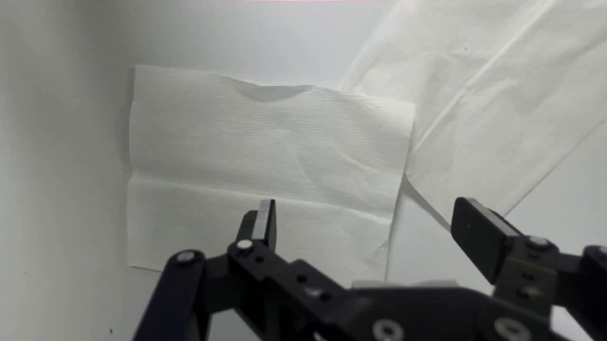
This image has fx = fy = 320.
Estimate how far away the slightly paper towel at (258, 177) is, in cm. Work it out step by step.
Real size ≈ 19.7 cm
Edges: (132, 165), (397, 192)
Size in the image = √((397 - 132)² + (192 - 165)²) = 266 px
Distance = focal length · real size / size in the image = 320 · 19.7 / 266 = 23.7 cm
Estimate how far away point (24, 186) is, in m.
0.254
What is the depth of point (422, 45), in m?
0.219
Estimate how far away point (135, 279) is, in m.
0.260
